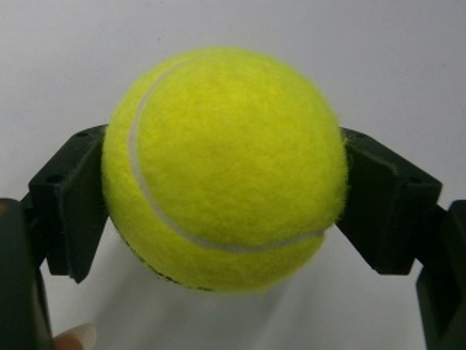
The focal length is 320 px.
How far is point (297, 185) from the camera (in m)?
0.08
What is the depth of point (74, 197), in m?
0.08
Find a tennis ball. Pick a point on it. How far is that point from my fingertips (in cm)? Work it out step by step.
Where the fingertips would meet: at (210, 161), depth ~ 10.8 cm
Tennis ball: at (224, 164), depth ~ 7.7 cm
Ahead = object depth - fingertip depth = 7.7 - 10.8 = -3.1 cm
Right of the fingertips ~ 0.2 cm
Down from the fingertips ~ 0.2 cm
Straight-line distance = sqrt(ahead**2 + right**2 + down**2) = sqrt((-3.1)**2 + 0.2**2 + 0.2**2) = 3.1 cm
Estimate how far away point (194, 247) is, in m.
0.08
